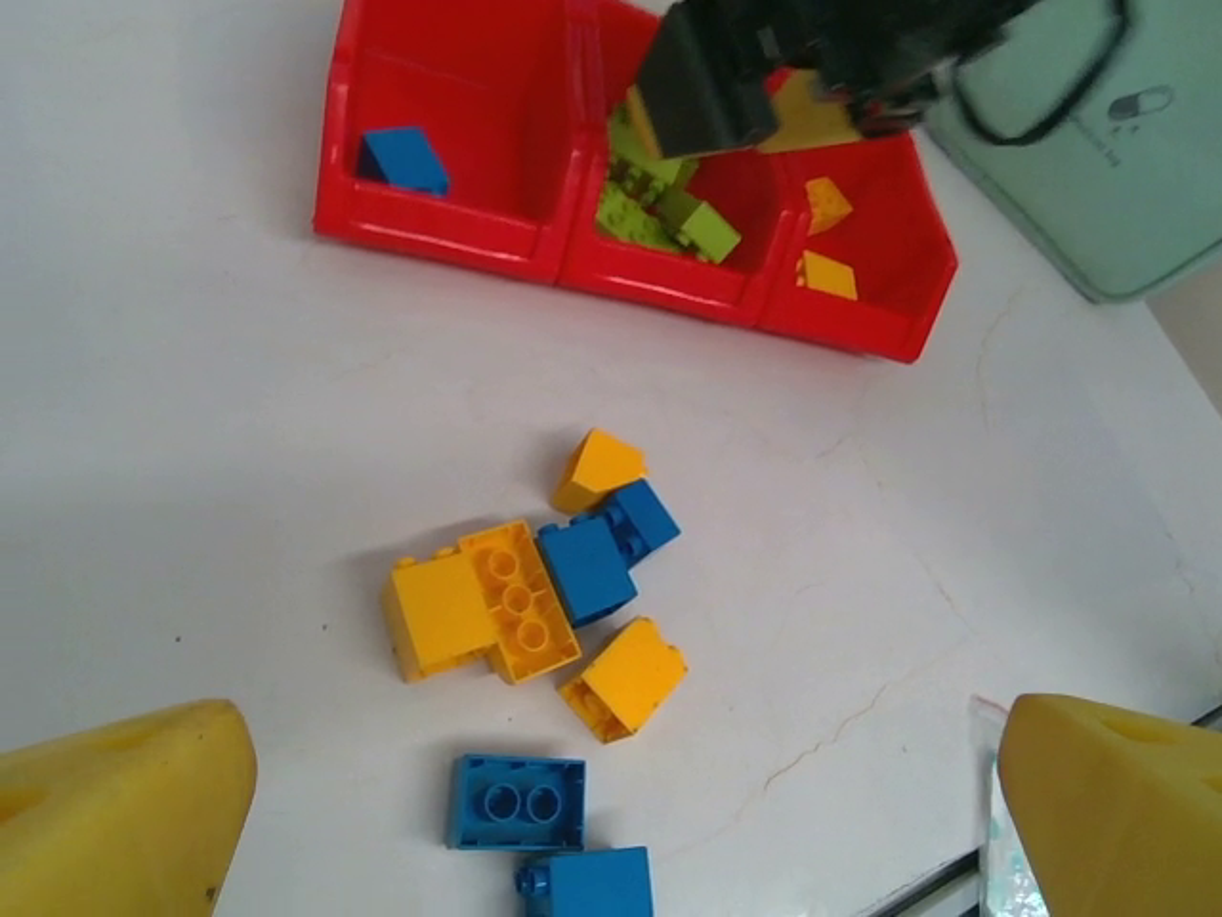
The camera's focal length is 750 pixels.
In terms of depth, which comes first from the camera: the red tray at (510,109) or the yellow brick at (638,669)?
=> The yellow brick sits closer.
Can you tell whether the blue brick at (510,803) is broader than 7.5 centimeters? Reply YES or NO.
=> NO
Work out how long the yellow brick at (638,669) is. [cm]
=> I'd guess 5 centimeters.
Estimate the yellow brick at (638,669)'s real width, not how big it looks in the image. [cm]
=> About 3 centimeters across.
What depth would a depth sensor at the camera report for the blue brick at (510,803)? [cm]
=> The depth is 28 centimeters.
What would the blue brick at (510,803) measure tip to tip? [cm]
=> Looks like 5 centimeters.
